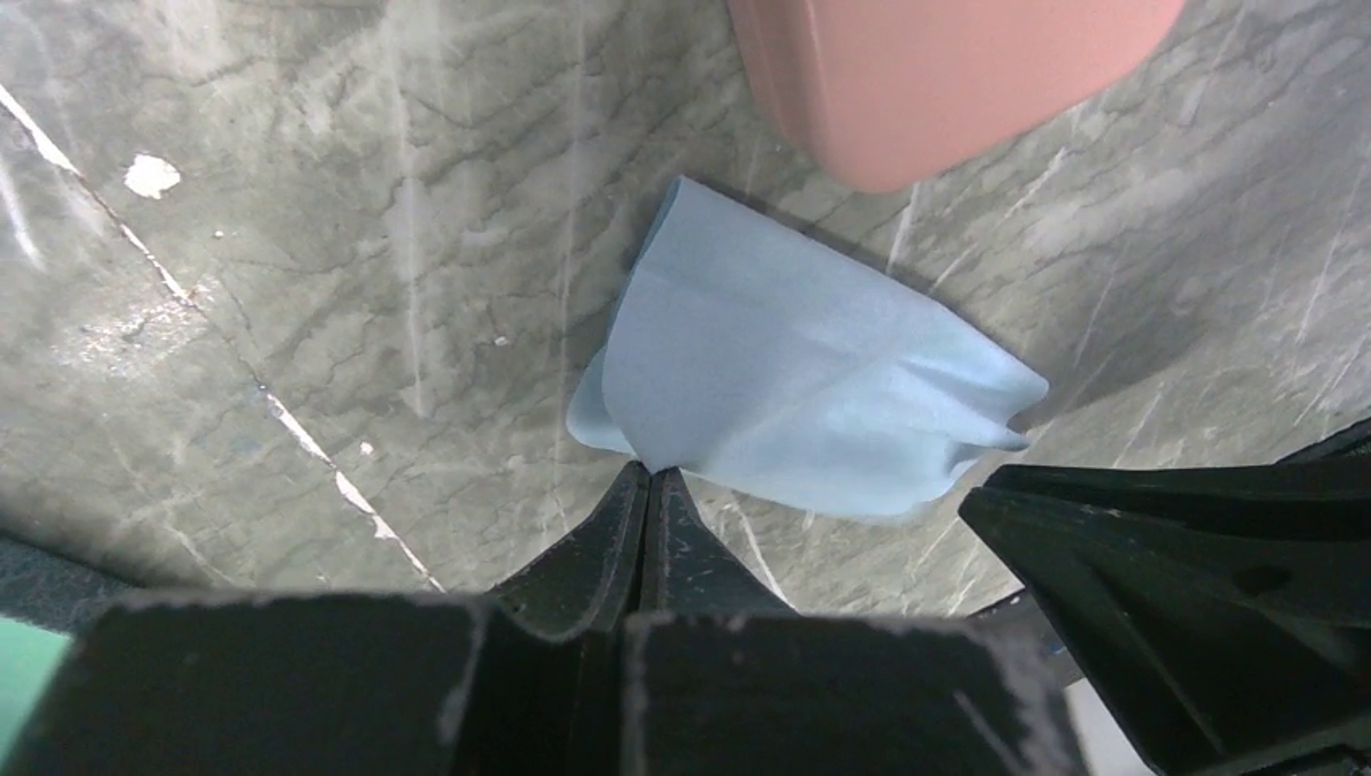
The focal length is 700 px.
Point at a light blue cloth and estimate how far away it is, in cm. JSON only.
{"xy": [788, 379], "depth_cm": 15.7}
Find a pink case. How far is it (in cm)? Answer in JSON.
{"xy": [898, 81], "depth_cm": 10.3}
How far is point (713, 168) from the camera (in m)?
0.134
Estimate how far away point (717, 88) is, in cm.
12.5
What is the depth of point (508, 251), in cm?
13.0
